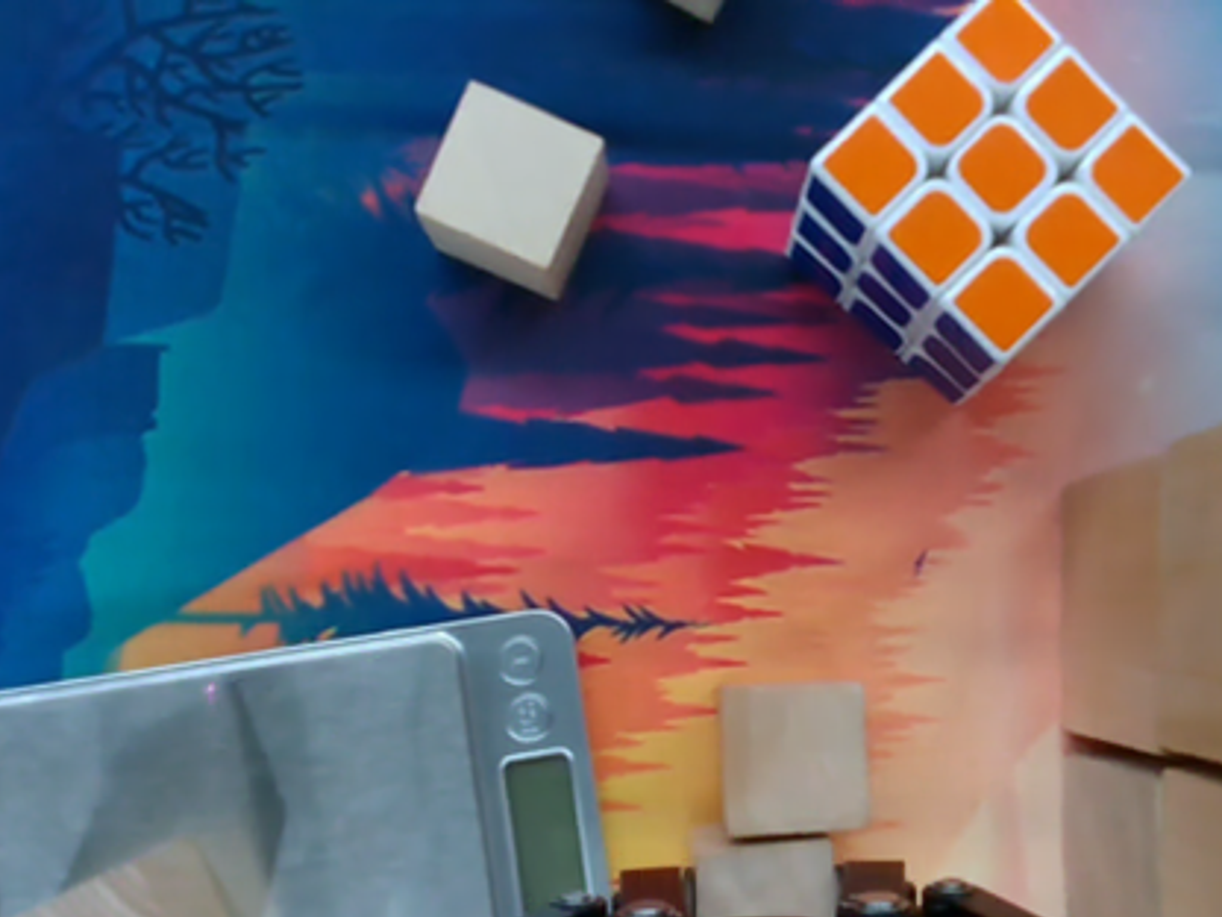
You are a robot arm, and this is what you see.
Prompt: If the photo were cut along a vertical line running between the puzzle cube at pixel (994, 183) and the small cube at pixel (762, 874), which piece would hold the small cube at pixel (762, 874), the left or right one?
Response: left

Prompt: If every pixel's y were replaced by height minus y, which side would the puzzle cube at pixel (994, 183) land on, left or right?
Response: right

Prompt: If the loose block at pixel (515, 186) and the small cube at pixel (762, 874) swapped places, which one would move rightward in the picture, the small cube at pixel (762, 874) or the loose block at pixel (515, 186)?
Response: the loose block

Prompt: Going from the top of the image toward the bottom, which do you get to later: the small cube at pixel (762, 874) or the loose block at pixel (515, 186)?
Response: the small cube

